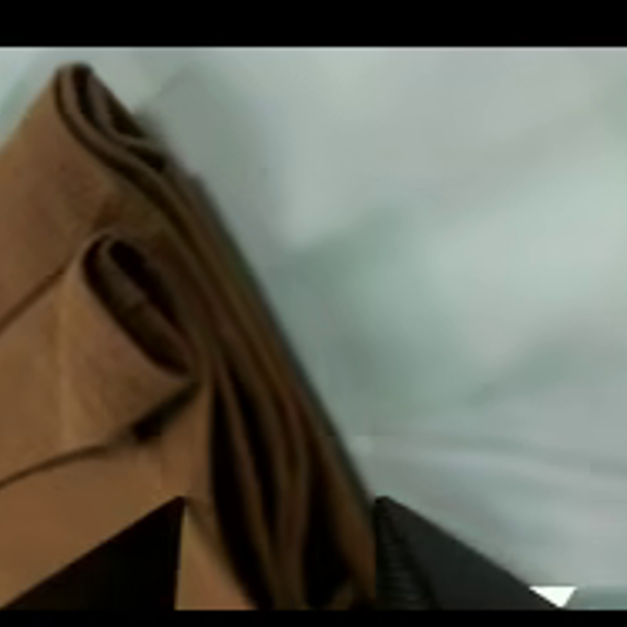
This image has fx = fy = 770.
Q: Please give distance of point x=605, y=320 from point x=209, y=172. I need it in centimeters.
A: 8.7 centimeters
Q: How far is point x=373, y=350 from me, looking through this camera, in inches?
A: 6.3 inches
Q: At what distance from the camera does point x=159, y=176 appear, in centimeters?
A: 16.5 centimeters
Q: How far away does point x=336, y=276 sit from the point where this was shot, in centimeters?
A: 15.9 centimeters
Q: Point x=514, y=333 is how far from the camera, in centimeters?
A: 13.9 centimeters
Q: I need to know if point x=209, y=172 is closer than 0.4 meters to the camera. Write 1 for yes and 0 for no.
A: 1
